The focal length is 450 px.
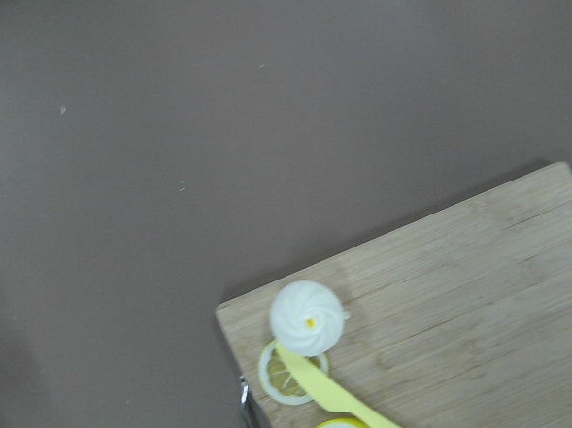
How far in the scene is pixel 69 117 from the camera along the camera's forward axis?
1.321ft

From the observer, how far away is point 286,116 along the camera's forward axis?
1.311 feet

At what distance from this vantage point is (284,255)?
39.8 centimetres

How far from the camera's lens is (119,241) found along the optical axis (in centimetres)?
40.0

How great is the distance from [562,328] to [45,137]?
476 millimetres

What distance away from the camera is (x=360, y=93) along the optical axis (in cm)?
39.9

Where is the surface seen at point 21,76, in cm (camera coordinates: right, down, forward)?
(-23.5, -12.3, 40.4)

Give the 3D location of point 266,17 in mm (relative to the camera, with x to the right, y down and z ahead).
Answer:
(-17, -175, 401)

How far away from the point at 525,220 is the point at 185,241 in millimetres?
292

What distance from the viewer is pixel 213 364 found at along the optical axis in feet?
1.305

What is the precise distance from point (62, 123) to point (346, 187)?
25.8cm

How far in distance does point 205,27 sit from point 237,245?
195 mm

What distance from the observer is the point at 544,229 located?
1.241ft

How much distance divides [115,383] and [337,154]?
28.0 centimetres

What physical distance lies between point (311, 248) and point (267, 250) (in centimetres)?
3.8

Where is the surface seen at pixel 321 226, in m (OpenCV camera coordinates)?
(0.032, 0.011, 0.398)

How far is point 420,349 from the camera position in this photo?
37.9 centimetres

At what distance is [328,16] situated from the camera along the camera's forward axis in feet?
1.313
